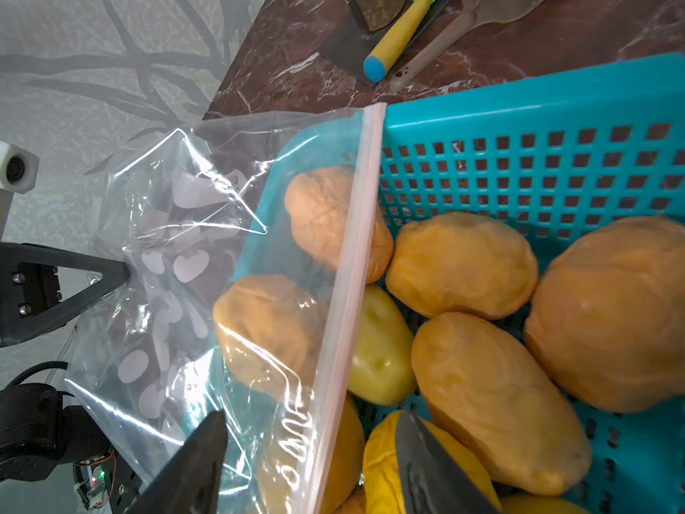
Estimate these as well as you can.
[request] how far is it the surface at (x=17, y=264) to the surface at (x=445, y=253)
[reply] approximately 286mm
[request] which one is more distant the surface at (x=72, y=177) or the surface at (x=626, y=189)
[reply] the surface at (x=72, y=177)
[request] Tell me which of the surface at (x=445, y=253) and the surface at (x=454, y=365) sits nearer to the lens.
[reply] the surface at (x=454, y=365)
[request] At what distance from the camera does the surface at (x=8, y=342) appear?
[reply] approximately 169mm
[request] Is the surface at (x=17, y=264) less than 92mm from the camera? Reply YES or NO.
[reply] NO
[request] Compute the norm of the vector from the surface at (x=72, y=177) to the surface at (x=481, y=34).
[reply] approximately 662mm
